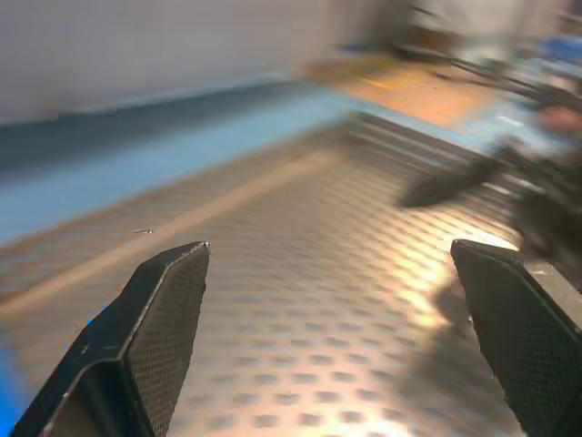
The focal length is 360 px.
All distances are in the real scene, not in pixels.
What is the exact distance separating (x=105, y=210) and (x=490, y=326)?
232 mm

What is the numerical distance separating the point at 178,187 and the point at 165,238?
41mm

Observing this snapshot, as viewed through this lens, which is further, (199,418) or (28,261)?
(28,261)

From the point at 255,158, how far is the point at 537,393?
29.5cm

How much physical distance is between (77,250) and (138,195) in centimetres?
5.3

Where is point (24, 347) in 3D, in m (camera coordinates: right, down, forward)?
(-0.143, 0.067, 0.189)

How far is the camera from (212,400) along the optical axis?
0.18 m

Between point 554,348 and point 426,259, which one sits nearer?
point 554,348

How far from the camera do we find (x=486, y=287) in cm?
8.5

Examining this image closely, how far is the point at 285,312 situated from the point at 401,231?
13.9 cm

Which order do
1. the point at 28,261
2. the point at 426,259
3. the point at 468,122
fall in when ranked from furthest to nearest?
1. the point at 468,122
2. the point at 426,259
3. the point at 28,261

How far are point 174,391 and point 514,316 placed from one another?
73 millimetres

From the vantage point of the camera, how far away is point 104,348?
5.9 cm

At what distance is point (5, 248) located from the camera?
0.654 ft

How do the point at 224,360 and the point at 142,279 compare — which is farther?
the point at 224,360

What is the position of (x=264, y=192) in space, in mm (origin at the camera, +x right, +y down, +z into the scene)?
(-25, -28, 340)

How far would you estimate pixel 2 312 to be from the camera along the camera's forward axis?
203mm

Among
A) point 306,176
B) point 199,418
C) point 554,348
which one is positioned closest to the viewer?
point 554,348

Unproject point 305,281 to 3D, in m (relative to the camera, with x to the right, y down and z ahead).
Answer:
(0.010, 0.042, 0.252)

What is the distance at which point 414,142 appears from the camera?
40.8cm

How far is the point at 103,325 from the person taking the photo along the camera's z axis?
6.5 centimetres

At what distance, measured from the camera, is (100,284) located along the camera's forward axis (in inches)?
9.10

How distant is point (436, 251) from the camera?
29.2 cm
